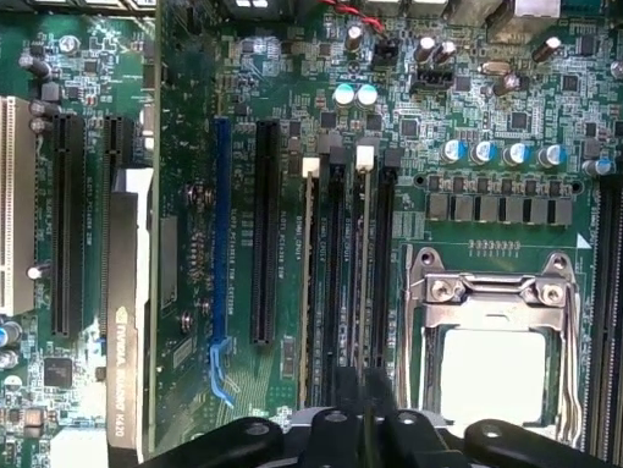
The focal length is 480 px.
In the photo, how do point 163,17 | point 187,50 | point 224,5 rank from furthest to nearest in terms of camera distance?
point 224,5, point 187,50, point 163,17

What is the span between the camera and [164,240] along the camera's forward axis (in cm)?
13.7

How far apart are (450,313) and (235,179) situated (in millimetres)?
105

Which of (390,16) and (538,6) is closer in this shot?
(538,6)

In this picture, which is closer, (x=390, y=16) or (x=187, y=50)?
(x=187, y=50)

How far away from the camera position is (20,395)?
20.7 cm

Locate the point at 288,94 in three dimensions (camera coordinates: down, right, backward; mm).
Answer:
(-58, -9, -200)

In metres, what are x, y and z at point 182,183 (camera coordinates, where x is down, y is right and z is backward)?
(-0.016, -0.040, -0.152)

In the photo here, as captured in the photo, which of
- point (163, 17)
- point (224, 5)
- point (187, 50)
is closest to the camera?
point (163, 17)

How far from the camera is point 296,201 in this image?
20.1cm

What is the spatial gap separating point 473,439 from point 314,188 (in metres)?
0.113

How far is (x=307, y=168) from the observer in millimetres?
179

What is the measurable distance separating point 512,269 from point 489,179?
0.039 metres

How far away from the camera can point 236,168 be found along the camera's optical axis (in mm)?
202

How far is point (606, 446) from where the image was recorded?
0.201 metres

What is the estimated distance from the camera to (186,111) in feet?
0.498

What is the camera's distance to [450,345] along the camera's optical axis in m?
0.195

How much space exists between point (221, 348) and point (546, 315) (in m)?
0.135

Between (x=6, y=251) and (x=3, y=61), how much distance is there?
0.079m

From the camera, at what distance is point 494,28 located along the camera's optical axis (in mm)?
189

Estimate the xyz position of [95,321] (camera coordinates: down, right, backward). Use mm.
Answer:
(37, -91, -205)

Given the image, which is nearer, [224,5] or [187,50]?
[187,50]

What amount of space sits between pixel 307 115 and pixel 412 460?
0.146m
